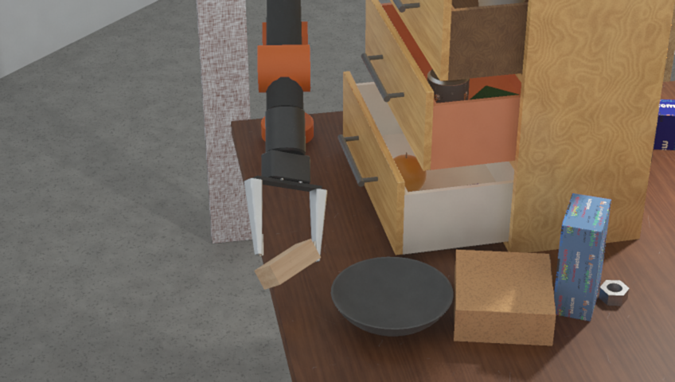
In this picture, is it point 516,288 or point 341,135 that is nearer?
point 516,288

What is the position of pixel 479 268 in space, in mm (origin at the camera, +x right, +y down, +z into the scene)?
(217, 118, 1964)

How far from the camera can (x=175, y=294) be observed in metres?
3.470

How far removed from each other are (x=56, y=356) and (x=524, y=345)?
5.502 feet

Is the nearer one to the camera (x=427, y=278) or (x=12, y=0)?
(x=427, y=278)

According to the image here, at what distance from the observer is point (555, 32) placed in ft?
6.230

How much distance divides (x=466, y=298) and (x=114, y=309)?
5.606 ft

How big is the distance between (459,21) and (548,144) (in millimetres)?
260

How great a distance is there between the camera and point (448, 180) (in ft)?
7.440

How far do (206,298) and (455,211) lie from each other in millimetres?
1519

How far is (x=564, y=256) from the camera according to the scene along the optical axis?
6.243ft

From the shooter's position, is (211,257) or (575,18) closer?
(575,18)

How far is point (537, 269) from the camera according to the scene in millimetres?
1962

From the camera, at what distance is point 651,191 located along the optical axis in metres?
2.265

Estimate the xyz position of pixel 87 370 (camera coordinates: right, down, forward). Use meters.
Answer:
(-0.620, 0.446, 3.198)

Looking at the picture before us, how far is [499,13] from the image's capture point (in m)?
1.887

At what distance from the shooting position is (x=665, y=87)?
2606 millimetres
